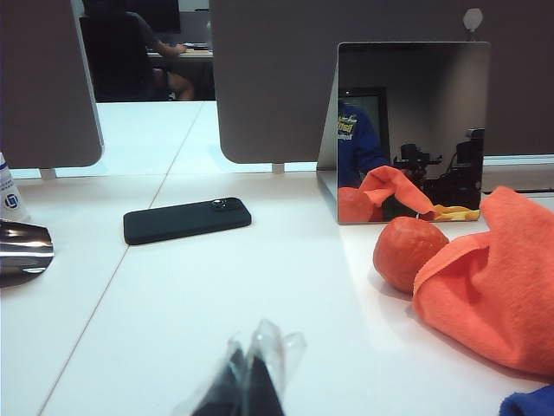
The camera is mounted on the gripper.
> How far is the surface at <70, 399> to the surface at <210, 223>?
Around 266 millimetres
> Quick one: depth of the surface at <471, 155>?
Around 525 millimetres
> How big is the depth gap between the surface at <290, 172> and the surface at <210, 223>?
Around 202 millimetres
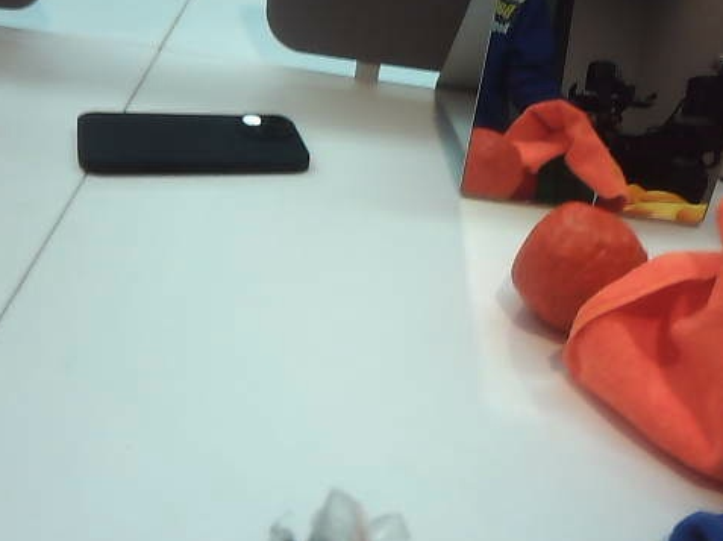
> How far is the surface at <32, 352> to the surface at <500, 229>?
Around 314 millimetres
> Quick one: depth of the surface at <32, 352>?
Around 335 millimetres
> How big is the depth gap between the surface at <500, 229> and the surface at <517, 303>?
Around 71 millimetres
